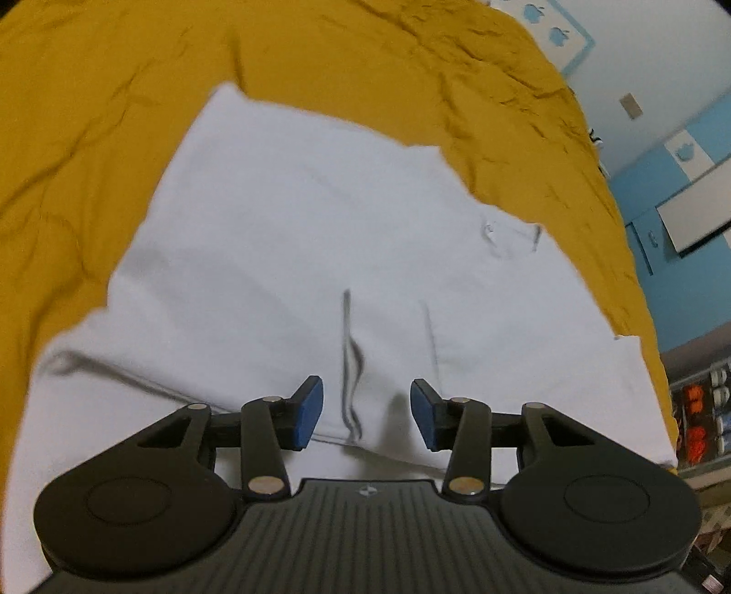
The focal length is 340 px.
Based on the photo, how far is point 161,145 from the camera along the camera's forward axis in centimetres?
17.1

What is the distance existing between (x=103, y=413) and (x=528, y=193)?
1.609 ft

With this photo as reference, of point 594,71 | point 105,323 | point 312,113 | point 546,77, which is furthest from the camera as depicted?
point 594,71

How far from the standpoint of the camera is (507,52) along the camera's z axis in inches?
33.04

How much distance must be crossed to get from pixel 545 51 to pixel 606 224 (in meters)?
1.225

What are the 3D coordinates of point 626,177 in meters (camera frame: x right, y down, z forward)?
(1.629, -0.802, 1.569)

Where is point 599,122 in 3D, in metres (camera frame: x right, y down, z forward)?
(1.342, -1.057, 1.415)

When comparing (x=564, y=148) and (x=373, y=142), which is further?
(x=564, y=148)

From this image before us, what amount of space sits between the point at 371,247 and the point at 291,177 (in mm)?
69

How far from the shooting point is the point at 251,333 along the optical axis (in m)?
0.151

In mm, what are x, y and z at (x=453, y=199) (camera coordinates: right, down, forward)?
(79, -98, 298)

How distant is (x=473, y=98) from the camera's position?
1.604 feet

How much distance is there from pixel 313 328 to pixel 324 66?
0.310m

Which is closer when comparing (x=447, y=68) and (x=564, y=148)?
(x=447, y=68)

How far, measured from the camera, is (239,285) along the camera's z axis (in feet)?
0.509

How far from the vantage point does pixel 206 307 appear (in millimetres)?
143

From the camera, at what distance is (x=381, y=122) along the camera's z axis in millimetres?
303

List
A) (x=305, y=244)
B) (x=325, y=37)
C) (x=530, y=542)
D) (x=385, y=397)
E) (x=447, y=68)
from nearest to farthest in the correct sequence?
(x=530, y=542)
(x=385, y=397)
(x=305, y=244)
(x=325, y=37)
(x=447, y=68)

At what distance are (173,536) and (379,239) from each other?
0.205 meters

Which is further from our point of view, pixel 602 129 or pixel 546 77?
pixel 602 129

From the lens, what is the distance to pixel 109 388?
0.103 m

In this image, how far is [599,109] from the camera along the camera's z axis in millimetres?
1347
